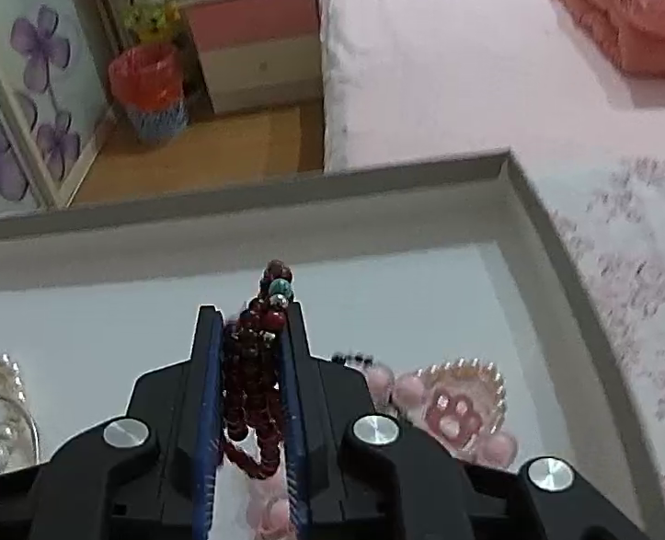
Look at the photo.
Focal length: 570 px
Is distance camera to point (443, 375) smaller than 44 cm?
Yes.
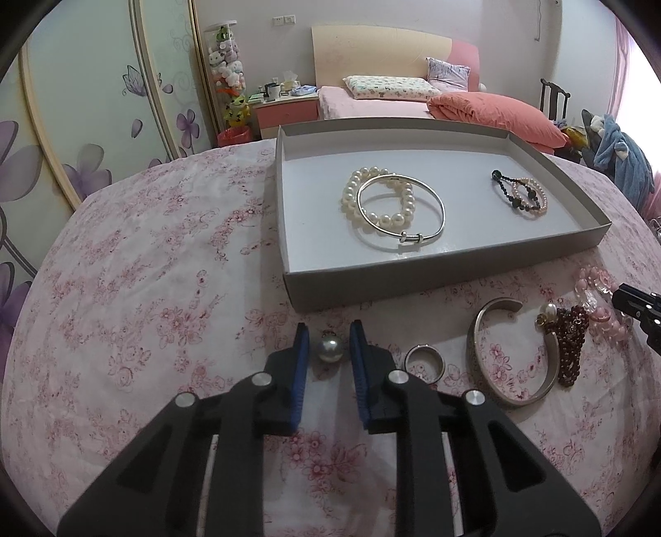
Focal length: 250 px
Is distance camera to point (289, 288) smaller than 5.7 cm?
No.
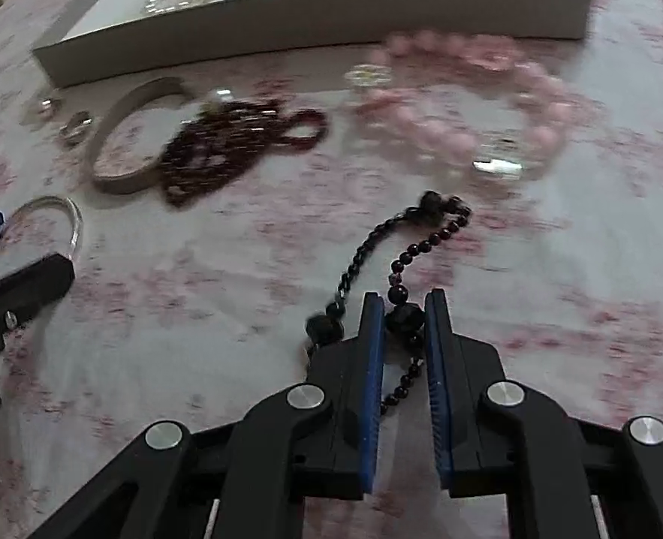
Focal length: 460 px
Is distance camera to point (31, 238) smaller than 10 cm?
No.
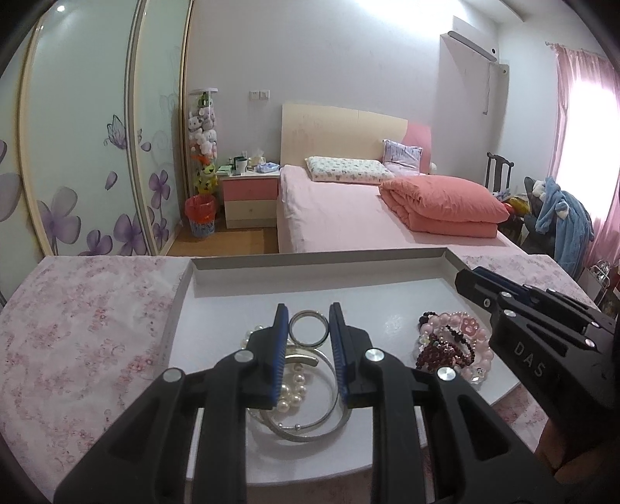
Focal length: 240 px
Is distance camera to point (125, 135) smaller than 200 cm?
Yes.
